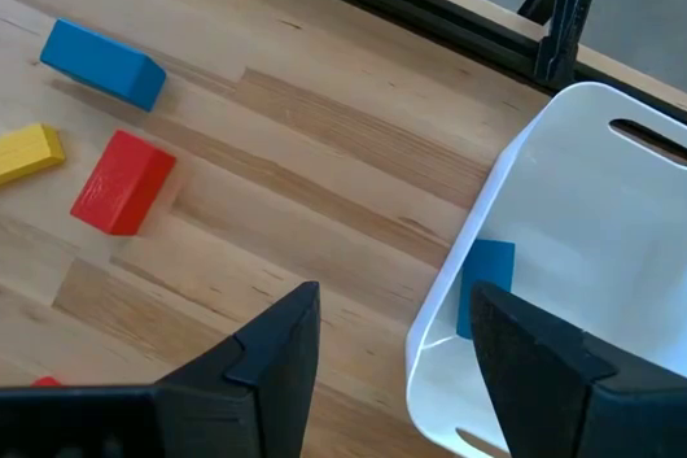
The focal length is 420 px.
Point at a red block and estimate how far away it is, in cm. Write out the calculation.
Position in the image: (119, 192)
Endpoints: (99, 228), (147, 142)
Apparent size = sqrt((147 - 99)^2 + (228 - 142)^2) = 98 px
Actual size: about 6.0 cm
Distance from the camera = focal length * actual size / apparent size = 420 * 6.0 / 98 = 25.7 cm
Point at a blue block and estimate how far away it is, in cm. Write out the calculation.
Position in the image: (99, 61)
Endpoints: (94, 87), (113, 41)
Apparent size = sqrt((113 - 94)^2 + (87 - 41)^2) = 50 px
Actual size: about 3.1 cm
Distance from the camera = focal length * actual size / apparent size = 420 * 3.1 / 50 = 26.0 cm
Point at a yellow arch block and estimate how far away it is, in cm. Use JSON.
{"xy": [9, 157], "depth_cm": 27.1}
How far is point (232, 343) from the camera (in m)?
0.072
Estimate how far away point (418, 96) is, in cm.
29.3
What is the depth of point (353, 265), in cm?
28.7
